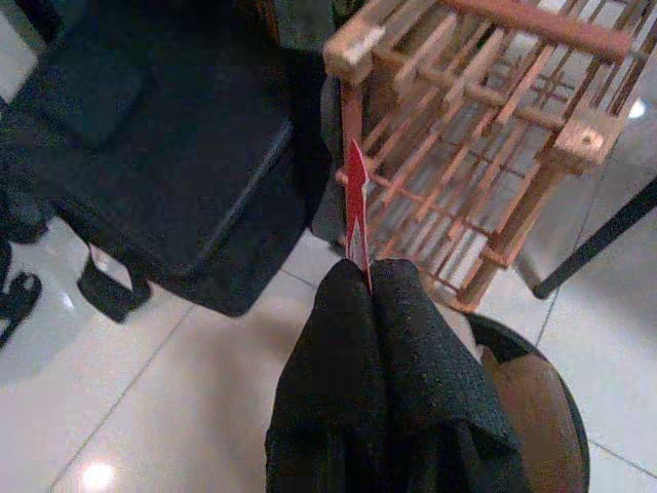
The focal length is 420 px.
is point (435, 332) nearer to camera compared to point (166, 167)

Yes.

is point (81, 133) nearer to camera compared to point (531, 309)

Yes.

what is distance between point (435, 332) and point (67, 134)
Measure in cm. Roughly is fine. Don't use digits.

Seventy centimetres.

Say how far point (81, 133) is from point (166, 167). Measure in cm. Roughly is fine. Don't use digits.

Sixteen centimetres.

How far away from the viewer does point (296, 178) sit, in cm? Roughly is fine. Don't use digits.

Sixty-four centimetres.

